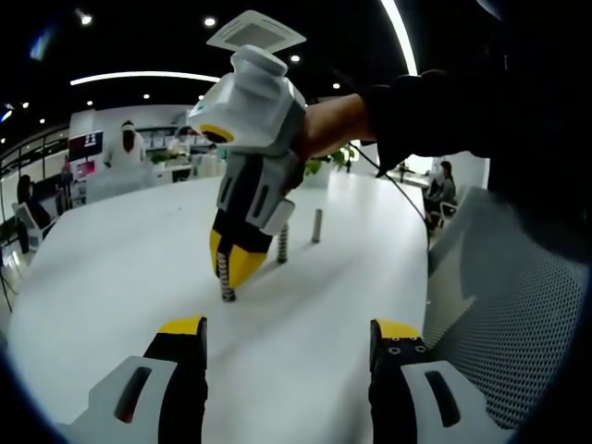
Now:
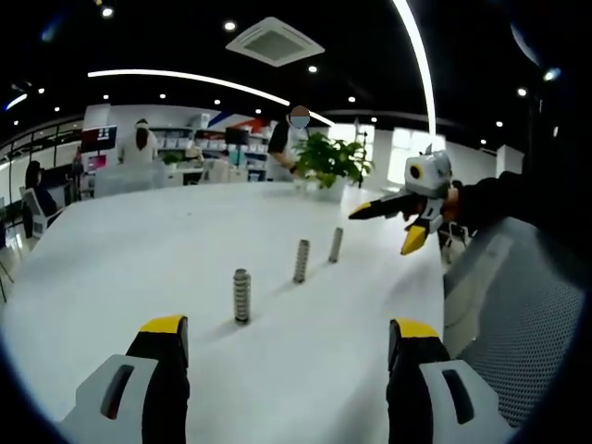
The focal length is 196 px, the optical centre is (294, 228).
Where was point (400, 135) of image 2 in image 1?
hidden
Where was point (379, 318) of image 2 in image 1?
[360, 293]
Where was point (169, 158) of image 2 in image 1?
[157, 157]
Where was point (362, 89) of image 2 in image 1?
[346, 75]
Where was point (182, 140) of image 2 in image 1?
[169, 138]
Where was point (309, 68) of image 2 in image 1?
[291, 58]
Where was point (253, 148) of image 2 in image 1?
hidden
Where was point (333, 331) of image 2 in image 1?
[314, 305]
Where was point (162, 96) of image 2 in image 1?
[146, 97]
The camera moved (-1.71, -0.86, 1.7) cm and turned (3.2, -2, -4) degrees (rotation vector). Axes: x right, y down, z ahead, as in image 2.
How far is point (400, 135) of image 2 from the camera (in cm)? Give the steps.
In image 1: hidden, so can't triangulate
Estimated depth: about 398.2 cm
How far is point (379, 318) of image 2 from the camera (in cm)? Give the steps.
In image 1: (360, 293)
Lens distortion: too large to triangulate
Estimated depth: about 19.6 cm
